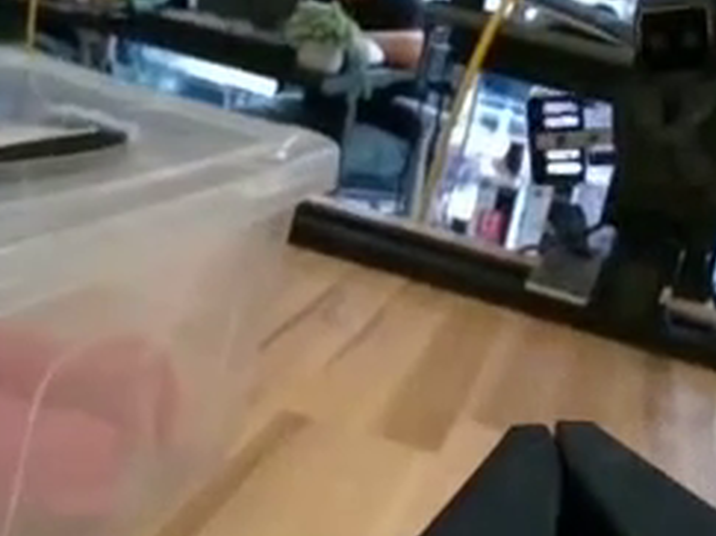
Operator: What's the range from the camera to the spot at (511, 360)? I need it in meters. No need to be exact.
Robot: 0.62 meters, roughly.
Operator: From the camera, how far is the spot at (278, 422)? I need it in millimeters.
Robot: Its depth is about 492 millimeters.
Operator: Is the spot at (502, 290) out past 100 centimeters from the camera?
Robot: no
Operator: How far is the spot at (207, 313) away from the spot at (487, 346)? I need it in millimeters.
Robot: Around 272 millimeters, point to point.
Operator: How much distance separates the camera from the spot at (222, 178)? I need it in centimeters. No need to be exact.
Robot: 35 centimeters from the camera.
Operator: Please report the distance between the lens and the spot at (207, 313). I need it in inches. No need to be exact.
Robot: Approximately 16 inches.
